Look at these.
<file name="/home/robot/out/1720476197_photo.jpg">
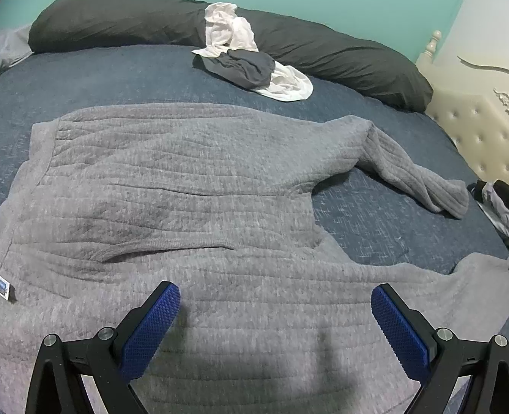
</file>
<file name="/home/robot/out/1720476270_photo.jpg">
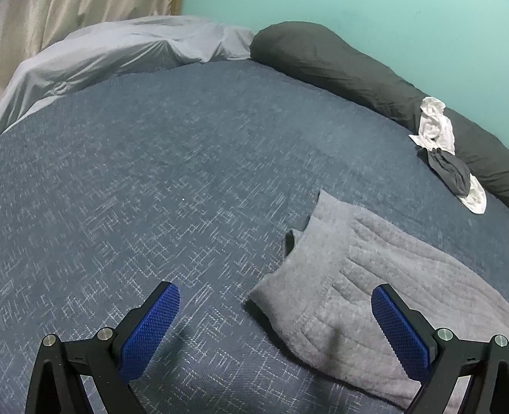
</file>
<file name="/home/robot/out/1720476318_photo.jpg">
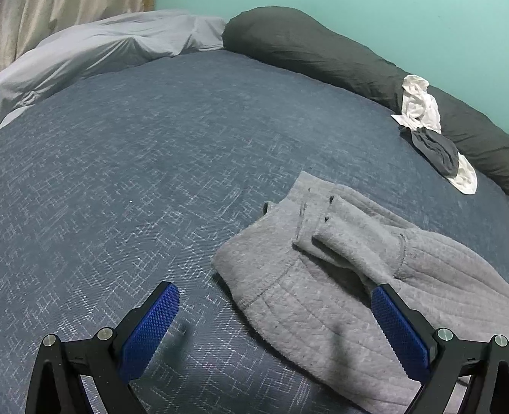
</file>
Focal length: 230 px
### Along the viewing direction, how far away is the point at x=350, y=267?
The estimated depth of the point at x=350, y=267 from the camera is 159 millimeters.

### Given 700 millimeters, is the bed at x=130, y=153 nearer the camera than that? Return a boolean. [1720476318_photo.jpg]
true

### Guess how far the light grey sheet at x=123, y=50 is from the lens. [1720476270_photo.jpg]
The z-distance from the camera to the light grey sheet at x=123, y=50 is 440 millimeters.

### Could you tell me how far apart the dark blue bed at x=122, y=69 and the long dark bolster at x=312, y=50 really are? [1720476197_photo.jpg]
The estimated distance from the long dark bolster at x=312, y=50 to the dark blue bed at x=122, y=69 is 636 millimeters.

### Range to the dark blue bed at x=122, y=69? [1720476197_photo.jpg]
The camera sees the dark blue bed at x=122, y=69 at a depth of 417 millimeters.

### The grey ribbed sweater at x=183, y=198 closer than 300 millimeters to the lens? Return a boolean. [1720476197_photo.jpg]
true

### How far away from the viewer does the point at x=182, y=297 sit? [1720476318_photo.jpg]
The range from the camera to the point at x=182, y=297 is 170 millimeters.

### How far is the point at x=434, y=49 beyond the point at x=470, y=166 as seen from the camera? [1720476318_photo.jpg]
The front-to-back separation from the point at x=470, y=166 back to the point at x=434, y=49 is 104 millimeters.

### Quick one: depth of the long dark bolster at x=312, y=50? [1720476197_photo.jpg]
The camera is separated from the long dark bolster at x=312, y=50 by 696 millimeters.

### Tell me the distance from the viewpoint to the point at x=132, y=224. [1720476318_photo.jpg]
Along the camera's viewing axis, the point at x=132, y=224 is 203 millimeters out.

